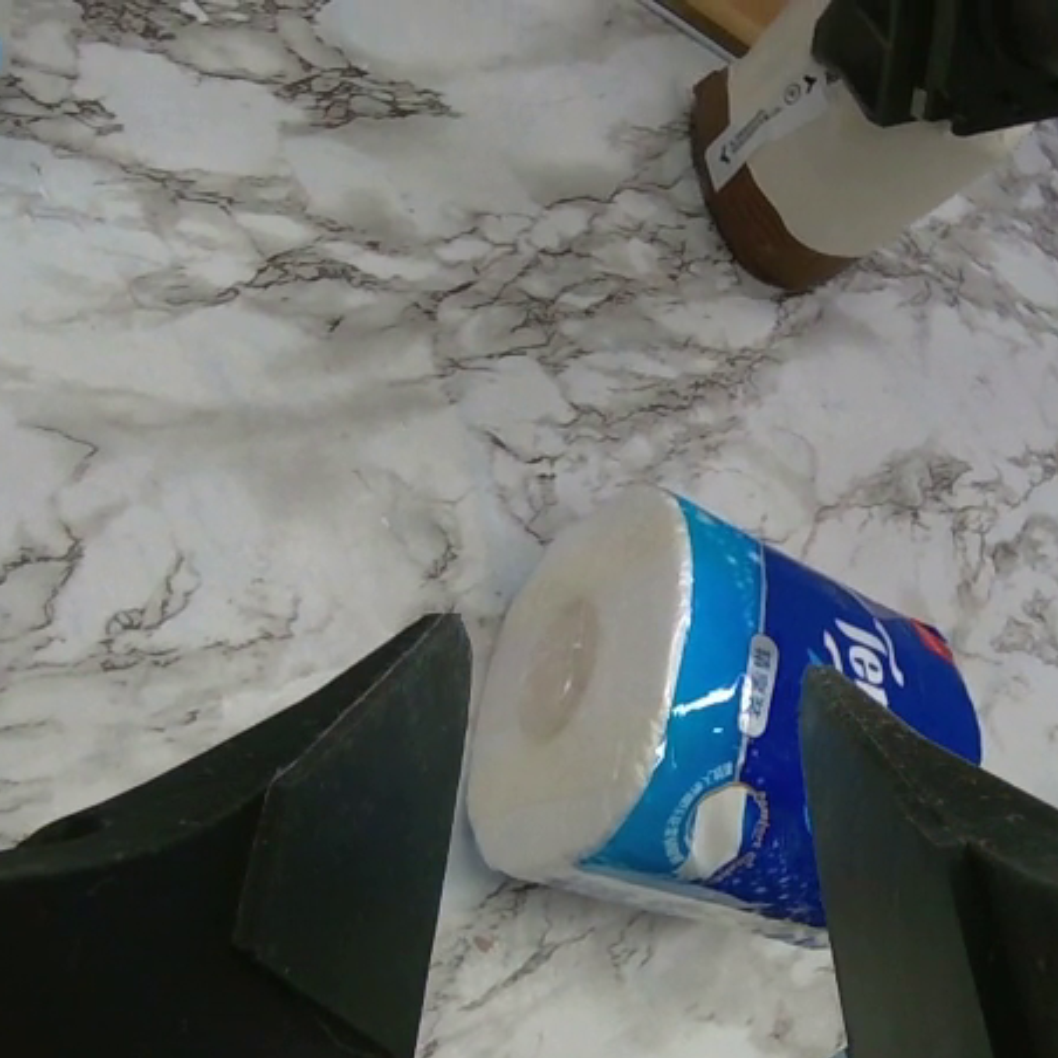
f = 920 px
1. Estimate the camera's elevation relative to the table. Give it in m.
0.262 m
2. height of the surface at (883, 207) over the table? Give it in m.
0.070 m
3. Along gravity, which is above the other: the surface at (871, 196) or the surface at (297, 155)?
The surface at (871, 196)
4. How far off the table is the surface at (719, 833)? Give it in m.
0.091 m
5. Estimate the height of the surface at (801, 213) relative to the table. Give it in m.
0.044 m
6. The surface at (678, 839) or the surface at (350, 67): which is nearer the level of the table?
The surface at (350, 67)
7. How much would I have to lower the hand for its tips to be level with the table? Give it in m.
0.139 m
